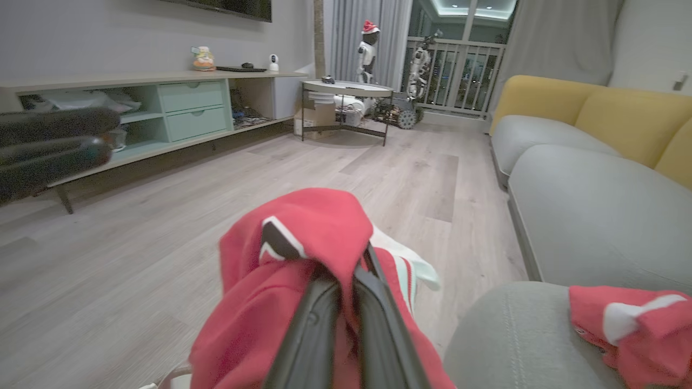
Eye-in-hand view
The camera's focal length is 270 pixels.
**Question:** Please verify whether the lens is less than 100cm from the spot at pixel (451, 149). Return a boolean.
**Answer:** False

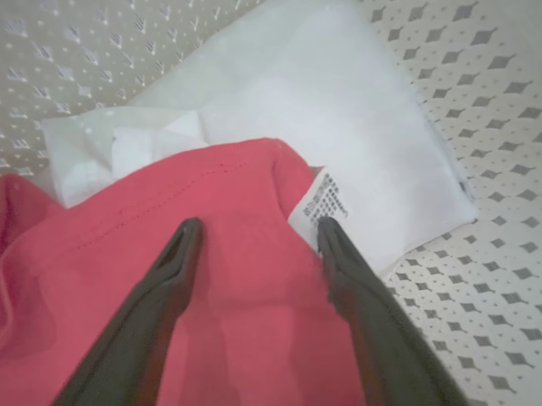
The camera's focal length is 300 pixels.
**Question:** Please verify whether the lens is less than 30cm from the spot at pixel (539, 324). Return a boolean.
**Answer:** True

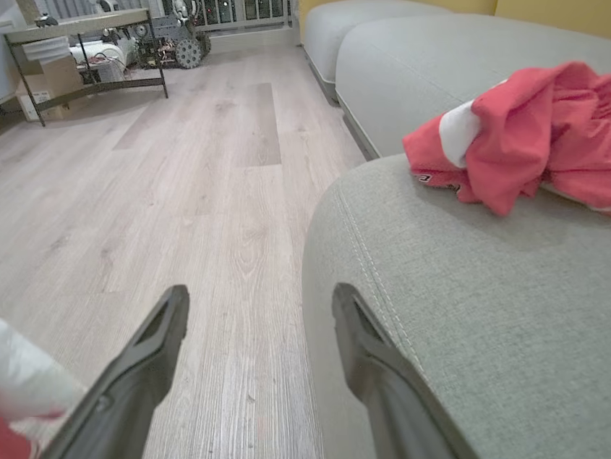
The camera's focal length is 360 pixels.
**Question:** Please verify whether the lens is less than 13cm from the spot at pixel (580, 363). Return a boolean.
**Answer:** False

